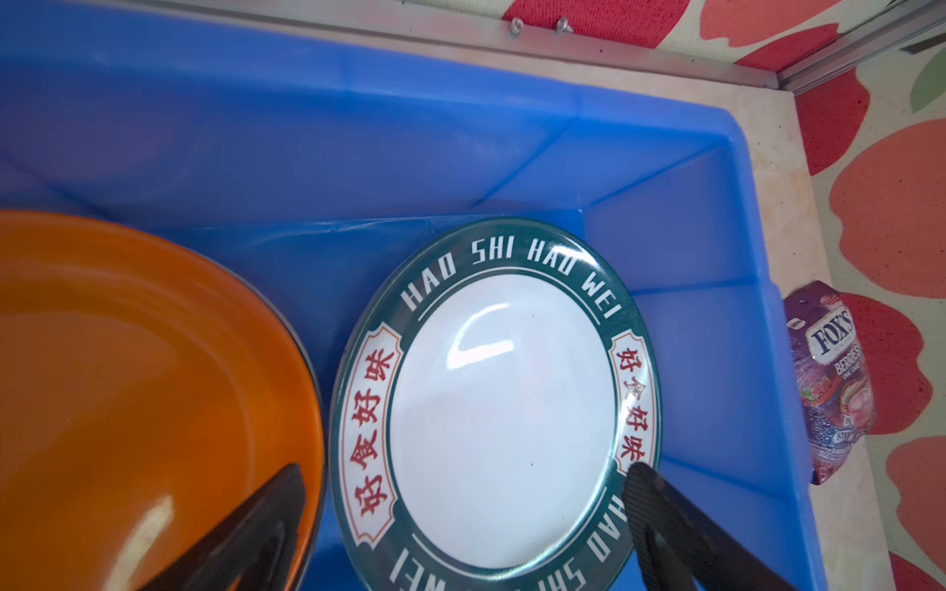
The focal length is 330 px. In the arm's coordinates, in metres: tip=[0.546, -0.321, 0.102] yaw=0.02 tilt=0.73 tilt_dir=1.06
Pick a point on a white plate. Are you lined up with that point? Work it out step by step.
White plate: pixel (501, 425)
Going straight down, the gripper lands at: (405, 427)
Gap right in the image ~ 0.053 m
Gap up in the image ~ -0.005 m
Image right, in the arm's axes = (cos(yaw), sin(yaw)) = (cos(0.02), sin(0.02)) = (1.000, 0.020)
Image up, in the arm's axes = (-sin(yaw), cos(yaw)) = (-0.020, 1.000)
Move = gap right * image right + gap up * image up = 0.053 * (1.000, 0.020) + (-0.005) * (-0.020, 1.000) = (0.053, -0.004) m
New position = tip + move = (0.546, -0.321) + (0.053, -0.004) = (0.599, -0.325) m
Length of the move = sqrt(0.053**2 + (-0.004)**2) = 0.053 m
Lined up (within 0.02 m)? 0.053 >= 0.02, so no
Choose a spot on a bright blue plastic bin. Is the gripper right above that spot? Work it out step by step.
Bright blue plastic bin: pixel (358, 128)
Going straight down, the gripper lands at: (405, 427)
Gap right in the image ~ -0.032 m
Gap up in the image ~ 0.092 m
Image right, in the arm's axes = (cos(yaw), sin(yaw)) = (cos(0.02), sin(0.02)) = (1.000, 0.020)
Image up, in the arm's axes = (-sin(yaw), cos(yaw)) = (-0.020, 1.000)
Move = gap right * image right + gap up * image up = -0.032 * (1.000, 0.020) + 0.092 * (-0.020, 1.000) = (-0.034, 0.091) m
New position = tip + move = (0.546, -0.321) + (-0.034, 0.091) = (0.512, -0.230) m
Length of the move = sqrt((-0.034)**2 + 0.091**2) = 0.097 m
Lined up (within 0.02 m)? 0.097 >= 0.02, so no
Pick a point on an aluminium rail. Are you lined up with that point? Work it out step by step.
Aluminium rail: pixel (665, 55)
Going straight down, the gripper lands at: (405, 427)
Gap right in the image ~ 0.277 m
Gap up in the image ~ 0.309 m
Image right, in the arm's axes = (cos(yaw), sin(yaw)) = (cos(0.02), sin(0.02)) = (1.000, 0.020)
Image up, in the arm's axes = (-sin(yaw), cos(yaw)) = (-0.020, 1.000)
Move = gap right * image right + gap up * image up = 0.277 * (1.000, 0.020) + 0.309 * (-0.020, 1.000) = (0.271, 0.315) m
New position = tip + move = (0.546, -0.321) + (0.271, 0.315) = (0.817, -0.006) m
Length of the move = sqrt(0.271**2 + 0.315**2) = 0.416 m
Lined up (within 0.02 m)? 0.416 >= 0.02, so no
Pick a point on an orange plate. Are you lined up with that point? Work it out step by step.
Orange plate: pixel (128, 358)
Going straight down, the gripper lands at: (405, 427)
Gap right in the image ~ -0.096 m
Gap up in the image ~ 0.031 m
Image right, in the arm's axes = (cos(yaw), sin(yaw)) = (cos(0.02), sin(0.02)) = (1.000, 0.020)
Image up, in the arm's axes = (-sin(yaw), cos(yaw)) = (-0.020, 1.000)
Move = gap right * image right + gap up * image up = -0.096 * (1.000, 0.020) + 0.031 * (-0.020, 1.000) = (-0.097, 0.029) m
New position = tip + move = (0.546, -0.321) + (-0.097, 0.029) = (0.449, -0.292) m
Length of the move = sqrt((-0.097)**2 + 0.029**2) = 0.101 m
Lined up (within 0.02 m)? 0.101 >= 0.02, so no
